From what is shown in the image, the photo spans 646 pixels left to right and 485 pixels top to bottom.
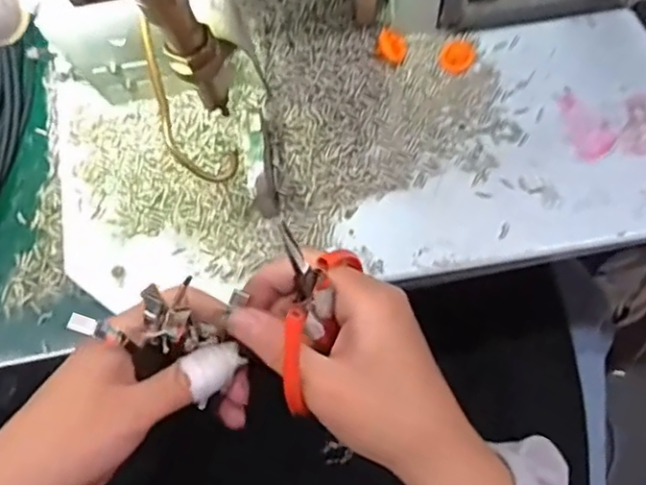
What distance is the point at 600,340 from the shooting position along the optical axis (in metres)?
0.60

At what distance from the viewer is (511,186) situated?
357 millimetres

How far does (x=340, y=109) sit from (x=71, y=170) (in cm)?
16.3

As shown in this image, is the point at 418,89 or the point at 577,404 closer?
the point at 418,89

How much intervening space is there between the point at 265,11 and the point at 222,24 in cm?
13.6

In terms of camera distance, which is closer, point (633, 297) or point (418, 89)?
point (418, 89)

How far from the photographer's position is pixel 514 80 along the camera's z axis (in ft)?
1.23

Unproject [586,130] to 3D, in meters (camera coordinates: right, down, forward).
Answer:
(0.157, -0.067, 0.362)

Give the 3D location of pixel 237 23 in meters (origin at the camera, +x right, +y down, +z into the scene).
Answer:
(-0.036, -0.095, 0.273)

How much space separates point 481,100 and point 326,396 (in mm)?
203

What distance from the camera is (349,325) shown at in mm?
273

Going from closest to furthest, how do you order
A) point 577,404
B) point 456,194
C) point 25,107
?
point 456,194
point 25,107
point 577,404

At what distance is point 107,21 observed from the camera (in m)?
0.33

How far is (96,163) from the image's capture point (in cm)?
38.4

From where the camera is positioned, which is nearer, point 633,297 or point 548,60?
point 548,60

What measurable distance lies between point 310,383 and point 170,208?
6.00 inches

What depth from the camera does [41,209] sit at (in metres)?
0.39

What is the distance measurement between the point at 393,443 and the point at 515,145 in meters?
0.19

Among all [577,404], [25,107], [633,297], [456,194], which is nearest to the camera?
[456,194]

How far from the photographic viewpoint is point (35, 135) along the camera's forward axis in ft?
1.34

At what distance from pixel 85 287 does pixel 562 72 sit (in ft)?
1.01

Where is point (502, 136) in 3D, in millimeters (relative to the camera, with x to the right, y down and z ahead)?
(107, -63, 365)

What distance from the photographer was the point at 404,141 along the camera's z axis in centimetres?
36.9
